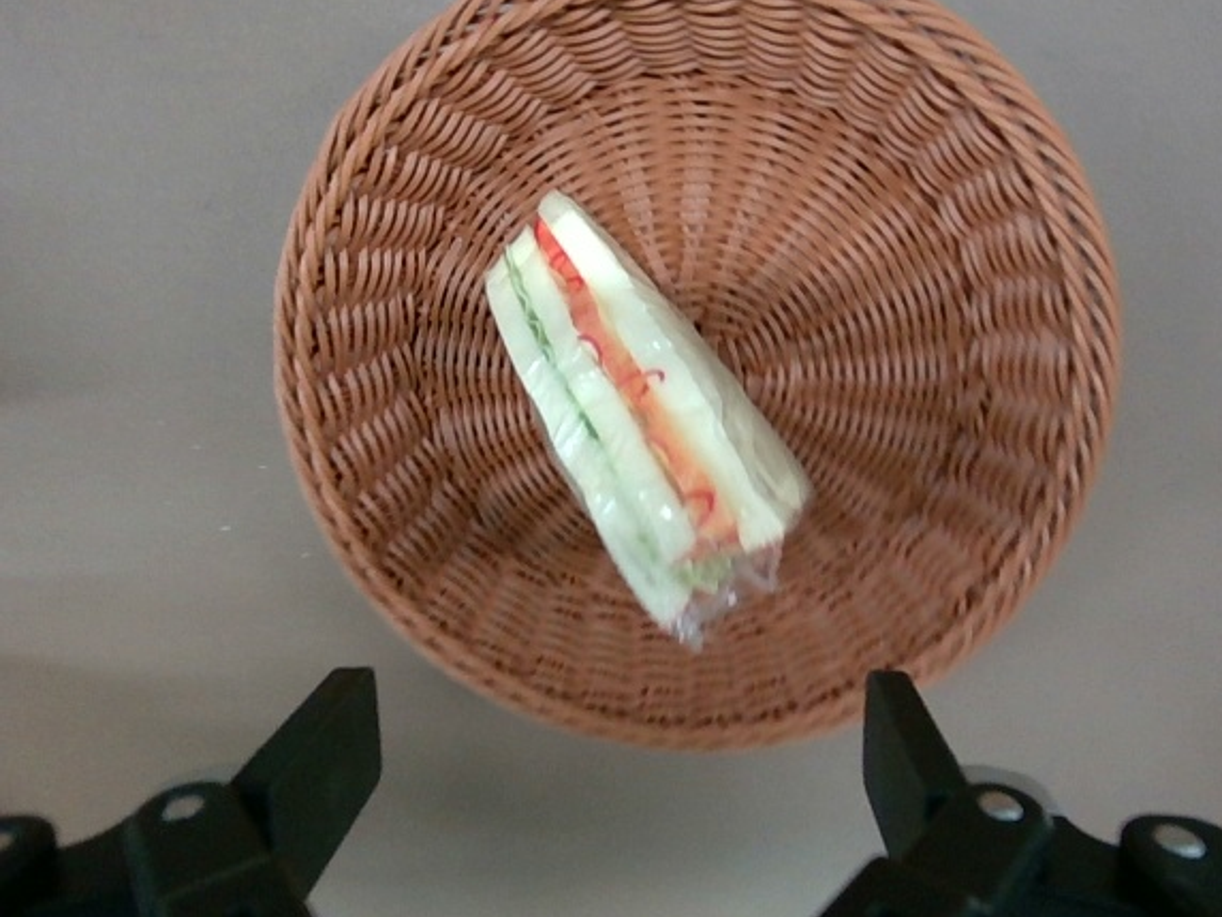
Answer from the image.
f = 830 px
Does the width of the basket exceed 63 centimeters? Return a boolean.
False
